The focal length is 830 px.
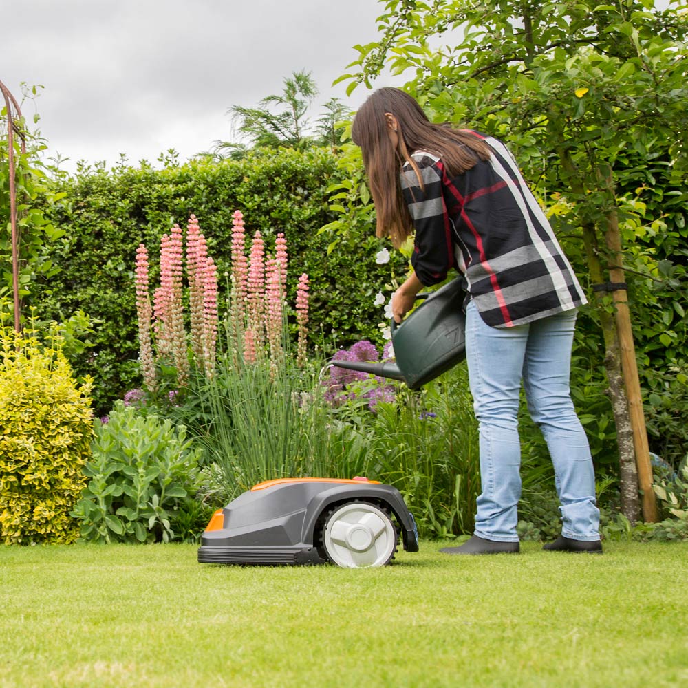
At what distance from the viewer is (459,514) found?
148 inches

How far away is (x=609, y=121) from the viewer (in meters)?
3.44

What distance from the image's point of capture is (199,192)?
22.0ft

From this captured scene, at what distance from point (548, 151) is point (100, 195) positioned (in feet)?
14.0

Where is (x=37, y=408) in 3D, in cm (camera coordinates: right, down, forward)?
(-140, 29, 380)

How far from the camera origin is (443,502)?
12.7ft

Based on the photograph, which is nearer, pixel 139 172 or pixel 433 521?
pixel 433 521

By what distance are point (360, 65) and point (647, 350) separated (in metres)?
2.35

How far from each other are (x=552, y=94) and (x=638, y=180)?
6.76 feet

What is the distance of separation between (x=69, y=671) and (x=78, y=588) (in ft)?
3.27

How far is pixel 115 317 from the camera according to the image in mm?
6621

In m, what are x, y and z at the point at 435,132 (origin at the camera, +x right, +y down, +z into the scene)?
(0.32, -0.74, 2.92)

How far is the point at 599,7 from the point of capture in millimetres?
3283

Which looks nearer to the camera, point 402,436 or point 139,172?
point 402,436

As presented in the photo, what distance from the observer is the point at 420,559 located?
2.87m

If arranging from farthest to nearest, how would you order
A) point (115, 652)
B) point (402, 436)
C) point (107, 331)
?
point (107, 331)
point (402, 436)
point (115, 652)

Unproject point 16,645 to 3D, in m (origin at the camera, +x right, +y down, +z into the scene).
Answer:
(-0.65, 0.60, 1.66)

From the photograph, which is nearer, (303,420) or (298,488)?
(298,488)

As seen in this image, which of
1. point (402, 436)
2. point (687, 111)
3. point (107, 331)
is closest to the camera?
point (687, 111)

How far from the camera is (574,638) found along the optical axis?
1546 mm

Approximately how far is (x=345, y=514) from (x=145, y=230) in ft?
15.0

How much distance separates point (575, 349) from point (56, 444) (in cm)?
250

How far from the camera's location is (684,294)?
3.96 meters
